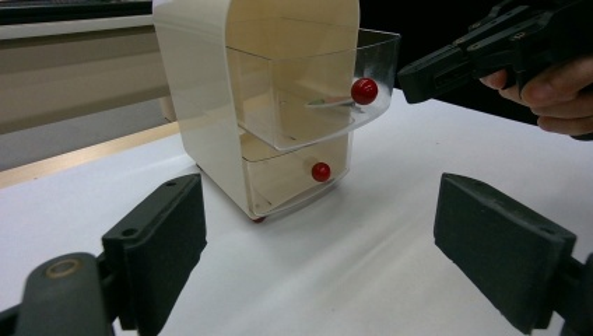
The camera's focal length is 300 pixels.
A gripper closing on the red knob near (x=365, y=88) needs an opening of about 1.6 centimetres.
